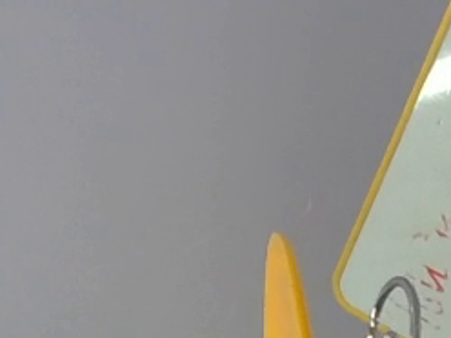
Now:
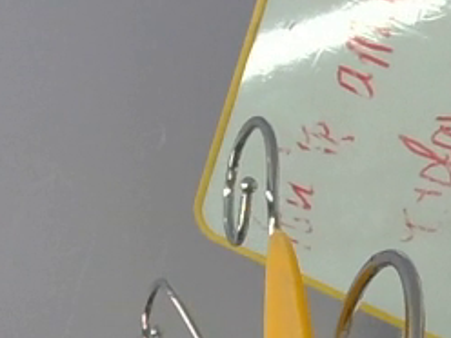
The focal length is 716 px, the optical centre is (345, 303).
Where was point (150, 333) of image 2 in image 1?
out of view
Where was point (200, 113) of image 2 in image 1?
[346, 183]
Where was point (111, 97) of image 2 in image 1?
[266, 167]
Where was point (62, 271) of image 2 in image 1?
[208, 324]
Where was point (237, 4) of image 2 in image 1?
[389, 82]
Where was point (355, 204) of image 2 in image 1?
out of view
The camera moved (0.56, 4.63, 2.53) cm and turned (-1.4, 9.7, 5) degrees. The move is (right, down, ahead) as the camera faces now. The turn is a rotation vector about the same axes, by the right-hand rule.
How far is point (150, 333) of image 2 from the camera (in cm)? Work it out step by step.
Same point in image 1: out of view, so can't triangulate
Depth ≈ 62.9 cm
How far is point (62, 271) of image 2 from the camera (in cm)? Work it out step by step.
Same point in image 1: (208, 324)
Lens distortion: small
Without the rotation = (208, 324) rotated by (1.4, -9.7, -5) degrees = (79, 325)
Parallax in y = 325 − 271 = 54 px
Pixels from centre = 325 − 303 = 22 px
Depth = (focal length × move down − pixels from centre × move ahead) / parallax = (716 × 4.63 − 22 × 2.53) / 54 = (3315.08 − 55.66) / 54 = 3259.42 / 54 = 60.4 cm
